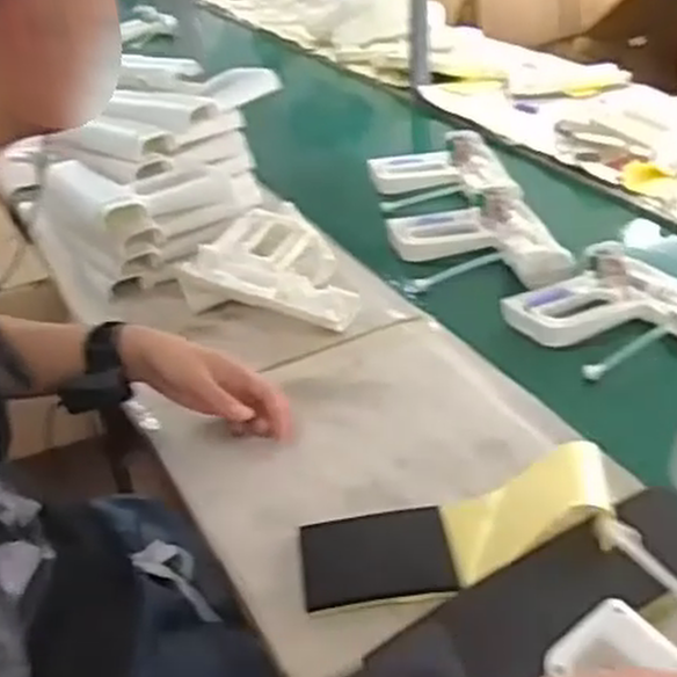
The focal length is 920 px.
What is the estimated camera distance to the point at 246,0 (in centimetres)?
268.3

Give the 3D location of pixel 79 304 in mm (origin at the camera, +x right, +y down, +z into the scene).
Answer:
(-339, -43, 1229)

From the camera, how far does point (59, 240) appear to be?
1.268 meters

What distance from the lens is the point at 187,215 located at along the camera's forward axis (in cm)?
115.1

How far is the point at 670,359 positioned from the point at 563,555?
0.345 m

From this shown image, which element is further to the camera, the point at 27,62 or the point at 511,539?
the point at 511,539

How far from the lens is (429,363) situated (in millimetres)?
938

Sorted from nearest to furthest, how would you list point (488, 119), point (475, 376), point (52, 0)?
point (52, 0)
point (475, 376)
point (488, 119)

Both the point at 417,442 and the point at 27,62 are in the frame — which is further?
the point at 417,442

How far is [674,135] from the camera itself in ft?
4.525

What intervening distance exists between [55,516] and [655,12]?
2229mm

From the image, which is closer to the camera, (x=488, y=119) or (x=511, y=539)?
(x=511, y=539)

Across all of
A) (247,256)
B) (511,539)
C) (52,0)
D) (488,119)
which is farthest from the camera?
(488,119)

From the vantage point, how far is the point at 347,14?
2114 mm

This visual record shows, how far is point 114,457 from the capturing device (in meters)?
1.452

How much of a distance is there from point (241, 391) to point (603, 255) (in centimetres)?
47.8

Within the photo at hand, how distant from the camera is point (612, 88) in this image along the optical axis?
5.477ft

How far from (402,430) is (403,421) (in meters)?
0.014

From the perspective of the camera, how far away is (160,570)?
33.64 inches

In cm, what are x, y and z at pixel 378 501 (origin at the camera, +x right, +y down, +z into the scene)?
(3.4, 13.9, 78.0)

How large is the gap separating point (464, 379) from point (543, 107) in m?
0.850

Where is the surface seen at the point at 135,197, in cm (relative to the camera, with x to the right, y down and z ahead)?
(-24.0, -16.5, 111.8)

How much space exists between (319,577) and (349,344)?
13.52 inches
